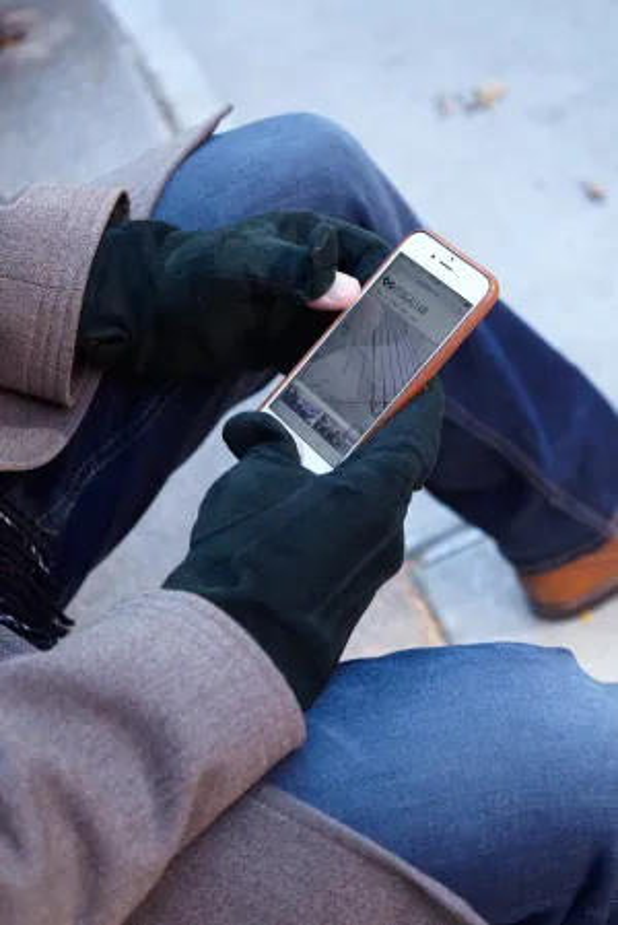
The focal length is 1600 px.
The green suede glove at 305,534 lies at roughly 0.775 meters from the camera.
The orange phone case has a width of 0.062 meters.
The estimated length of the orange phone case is 0.146 meters.
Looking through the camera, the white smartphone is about 0.889 meters away.
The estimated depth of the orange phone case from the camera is 0.871 meters.
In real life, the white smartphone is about 0.140 meters long.
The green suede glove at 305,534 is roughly 0.092 meters across.
